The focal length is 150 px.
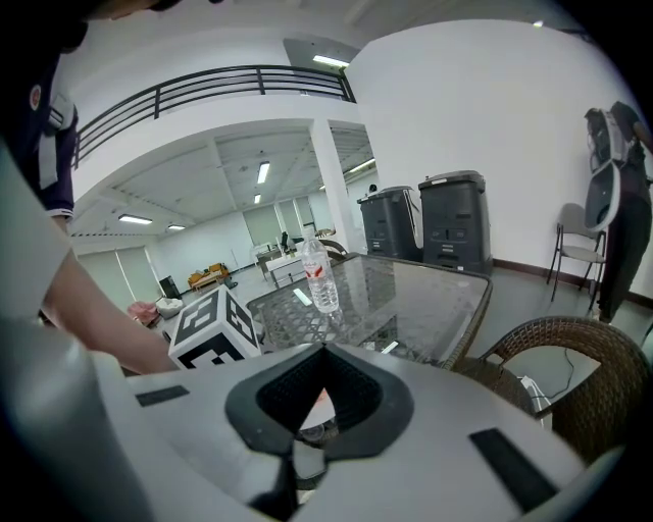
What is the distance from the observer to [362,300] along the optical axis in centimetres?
43.8

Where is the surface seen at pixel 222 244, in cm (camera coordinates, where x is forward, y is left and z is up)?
(493.6, 375.2, 76.8)

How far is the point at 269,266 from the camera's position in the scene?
1.970 metres

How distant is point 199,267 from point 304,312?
245.98 inches

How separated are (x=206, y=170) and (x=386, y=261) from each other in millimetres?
3331

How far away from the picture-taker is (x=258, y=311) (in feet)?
1.630

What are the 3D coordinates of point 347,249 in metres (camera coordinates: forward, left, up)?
(2.208, -0.298, 0.233)

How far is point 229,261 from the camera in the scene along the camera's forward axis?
16.915 feet

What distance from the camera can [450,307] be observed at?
11.69 inches

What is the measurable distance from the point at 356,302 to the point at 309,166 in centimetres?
444.3

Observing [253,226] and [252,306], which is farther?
[253,226]

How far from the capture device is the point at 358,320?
14.28 inches

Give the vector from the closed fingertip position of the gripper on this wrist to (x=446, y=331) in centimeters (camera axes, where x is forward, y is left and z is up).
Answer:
(13.9, -24.3, -7.8)

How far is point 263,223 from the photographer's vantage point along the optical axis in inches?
208.63

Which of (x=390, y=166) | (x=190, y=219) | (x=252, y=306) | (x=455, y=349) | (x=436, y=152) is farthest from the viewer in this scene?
(x=190, y=219)

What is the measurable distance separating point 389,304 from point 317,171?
494.0 cm

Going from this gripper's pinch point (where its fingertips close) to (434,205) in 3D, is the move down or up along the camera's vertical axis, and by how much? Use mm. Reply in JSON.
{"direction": "up", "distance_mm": 557}

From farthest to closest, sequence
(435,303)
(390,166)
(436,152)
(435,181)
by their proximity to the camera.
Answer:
1. (390,166)
2. (436,152)
3. (435,181)
4. (435,303)

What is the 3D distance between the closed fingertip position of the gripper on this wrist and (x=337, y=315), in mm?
307

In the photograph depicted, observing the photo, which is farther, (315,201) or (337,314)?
(315,201)

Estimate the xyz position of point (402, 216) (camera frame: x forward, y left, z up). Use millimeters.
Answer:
(1570, -840, 542)

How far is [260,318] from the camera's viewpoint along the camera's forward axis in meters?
0.455

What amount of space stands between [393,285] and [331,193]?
1.909 meters

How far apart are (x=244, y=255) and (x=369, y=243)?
16.319ft

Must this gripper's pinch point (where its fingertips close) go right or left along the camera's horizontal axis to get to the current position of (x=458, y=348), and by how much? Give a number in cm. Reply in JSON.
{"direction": "right", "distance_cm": 24.1}

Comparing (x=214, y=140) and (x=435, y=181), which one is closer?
(x=435, y=181)

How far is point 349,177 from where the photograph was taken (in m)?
5.391
